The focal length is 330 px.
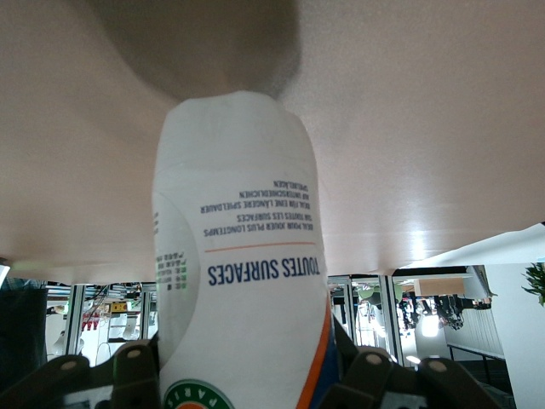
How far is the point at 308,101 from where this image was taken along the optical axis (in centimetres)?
17.7

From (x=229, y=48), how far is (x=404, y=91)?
0.093m

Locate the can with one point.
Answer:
(240, 282)

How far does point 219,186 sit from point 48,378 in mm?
79

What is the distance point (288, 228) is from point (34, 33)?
124 millimetres

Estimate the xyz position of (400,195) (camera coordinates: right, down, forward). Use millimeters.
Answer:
(130, -13, 340)

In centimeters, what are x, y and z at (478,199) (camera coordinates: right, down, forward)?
(22.7, -0.9, 36.6)

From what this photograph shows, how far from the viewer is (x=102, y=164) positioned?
24.3cm

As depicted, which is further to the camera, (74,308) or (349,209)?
(74,308)

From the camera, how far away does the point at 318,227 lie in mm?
140

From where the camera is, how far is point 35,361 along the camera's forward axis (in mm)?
1187

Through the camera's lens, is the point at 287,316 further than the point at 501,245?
No

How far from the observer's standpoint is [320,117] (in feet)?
0.631

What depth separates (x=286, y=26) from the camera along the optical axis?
5.06 inches

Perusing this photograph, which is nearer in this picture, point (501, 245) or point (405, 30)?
point (405, 30)

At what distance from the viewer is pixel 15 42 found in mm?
131

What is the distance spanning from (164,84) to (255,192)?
0.263 ft

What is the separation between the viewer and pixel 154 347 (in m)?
0.120
